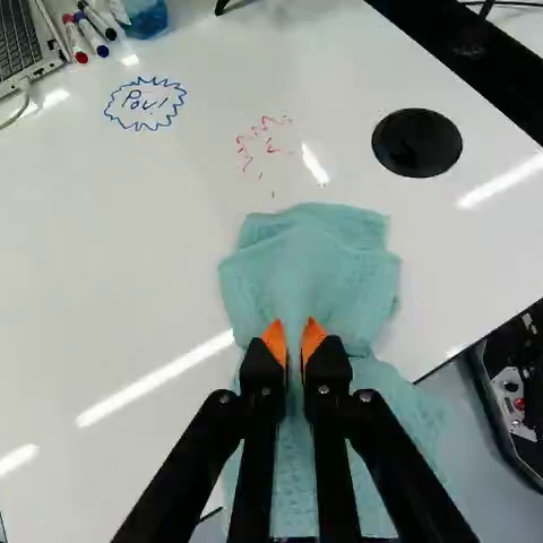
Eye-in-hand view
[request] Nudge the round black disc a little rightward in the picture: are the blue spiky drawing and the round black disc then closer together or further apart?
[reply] further apart
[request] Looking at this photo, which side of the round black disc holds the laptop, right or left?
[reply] left
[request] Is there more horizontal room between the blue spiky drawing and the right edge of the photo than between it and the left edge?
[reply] yes
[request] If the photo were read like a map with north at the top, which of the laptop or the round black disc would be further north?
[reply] the laptop
